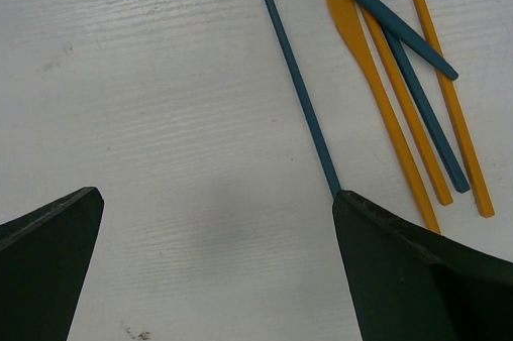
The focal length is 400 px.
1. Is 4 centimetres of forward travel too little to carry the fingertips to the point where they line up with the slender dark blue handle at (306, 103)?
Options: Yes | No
Yes
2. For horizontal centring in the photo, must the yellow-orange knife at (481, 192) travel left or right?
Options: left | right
left
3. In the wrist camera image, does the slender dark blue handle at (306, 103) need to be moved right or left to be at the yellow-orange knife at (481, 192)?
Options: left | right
right
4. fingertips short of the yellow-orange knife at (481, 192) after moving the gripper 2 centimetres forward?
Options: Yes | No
Yes
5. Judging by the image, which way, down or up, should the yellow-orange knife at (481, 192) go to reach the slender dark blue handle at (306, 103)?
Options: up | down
up
